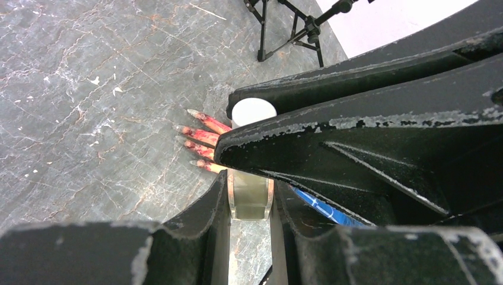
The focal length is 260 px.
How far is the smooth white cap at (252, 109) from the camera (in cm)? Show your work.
True size ≈ 1.4 cm
Edge pixels: (232, 116), (271, 104)
Size in pixels = sqrt((271 - 232)^2 + (116 - 104)^2) = 41 px
Depth = focal length * true size / size in pixels = 260 * 1.4 / 41 = 8.9 cm
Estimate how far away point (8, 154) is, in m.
0.24
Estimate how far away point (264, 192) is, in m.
0.11
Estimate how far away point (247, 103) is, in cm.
8.9
